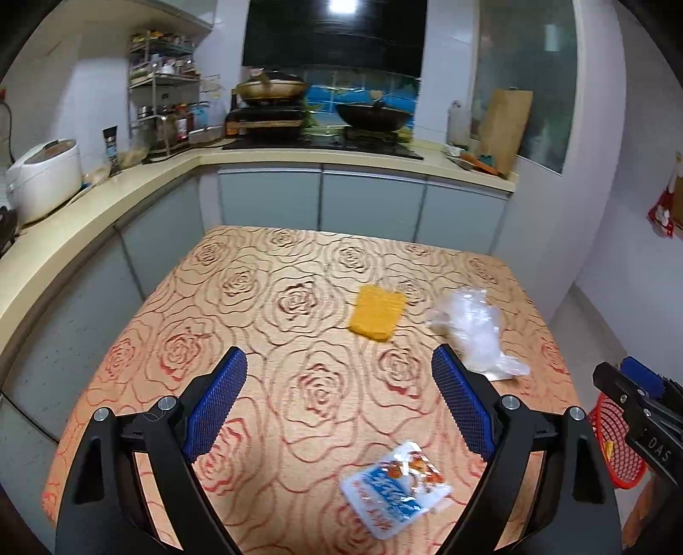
Pick the nearer of the spot at pixel (x=142, y=297) and the blue-and-white wrapper at (x=394, y=487). Return JSON. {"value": "blue-and-white wrapper at (x=394, y=487)"}
The spot at pixel (x=455, y=189) is further than the spot at pixel (x=174, y=372) by how much? Give it in mm. A rough figure will do. Return JSON. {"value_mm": 600}
Compute the norm of the vector from the spot at pixel (x=416, y=341) to the blue-and-white wrapper at (x=394, y=487). Give it in mm. A rough figure will do. Return JSON. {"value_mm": 184}
